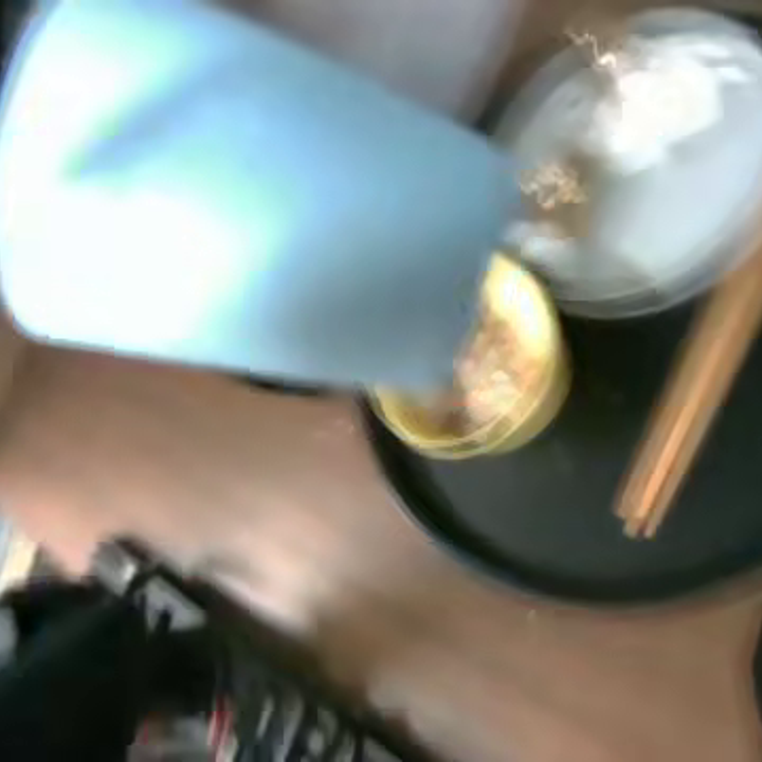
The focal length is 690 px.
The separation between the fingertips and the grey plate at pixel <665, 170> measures 377 mm.
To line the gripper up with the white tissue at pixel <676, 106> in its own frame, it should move 131 mm right and 50 mm up.
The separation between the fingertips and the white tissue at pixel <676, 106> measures 383 mm.
